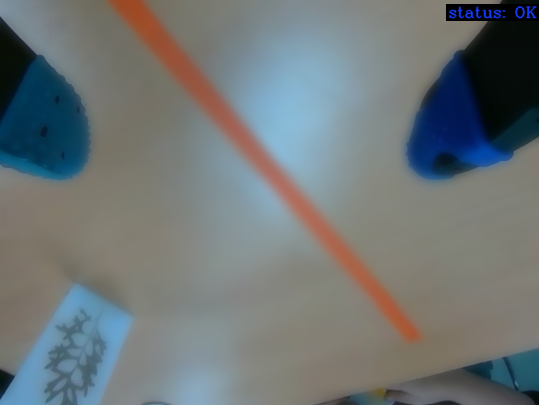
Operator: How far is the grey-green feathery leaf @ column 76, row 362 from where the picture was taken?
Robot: 18.4 inches
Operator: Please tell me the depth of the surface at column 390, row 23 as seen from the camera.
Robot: 11.0 inches
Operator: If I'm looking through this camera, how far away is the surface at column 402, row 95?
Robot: 12.4 inches
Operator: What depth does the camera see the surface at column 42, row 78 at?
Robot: 3.7 inches
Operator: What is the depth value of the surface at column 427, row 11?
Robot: 10.8 inches
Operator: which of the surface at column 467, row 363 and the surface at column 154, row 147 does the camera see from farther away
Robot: The surface at column 467, row 363
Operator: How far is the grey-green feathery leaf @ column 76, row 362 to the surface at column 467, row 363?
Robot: 19.4 inches
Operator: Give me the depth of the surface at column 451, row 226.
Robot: 15.7 inches
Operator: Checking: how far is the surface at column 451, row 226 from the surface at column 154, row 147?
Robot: 11.5 inches
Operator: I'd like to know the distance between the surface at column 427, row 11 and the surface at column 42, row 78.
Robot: 10.4 inches
